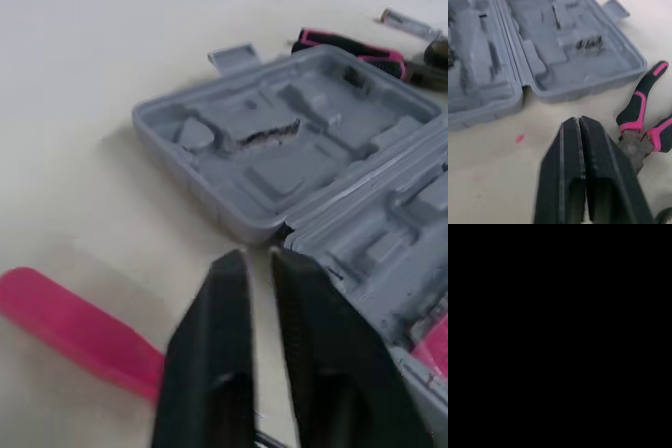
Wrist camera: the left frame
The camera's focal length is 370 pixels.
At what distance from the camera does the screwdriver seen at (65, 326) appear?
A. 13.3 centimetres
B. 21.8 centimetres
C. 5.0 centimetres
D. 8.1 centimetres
A. 13.3 centimetres
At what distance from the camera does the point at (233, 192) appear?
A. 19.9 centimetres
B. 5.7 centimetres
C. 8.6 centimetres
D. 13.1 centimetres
A. 19.9 centimetres
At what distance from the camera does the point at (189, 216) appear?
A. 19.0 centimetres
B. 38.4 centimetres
A. 19.0 centimetres
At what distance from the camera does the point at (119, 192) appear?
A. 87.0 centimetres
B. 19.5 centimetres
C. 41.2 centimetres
B. 19.5 centimetres
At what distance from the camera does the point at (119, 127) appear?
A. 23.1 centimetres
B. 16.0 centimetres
A. 23.1 centimetres
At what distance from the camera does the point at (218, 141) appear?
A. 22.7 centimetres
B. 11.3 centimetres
A. 22.7 centimetres
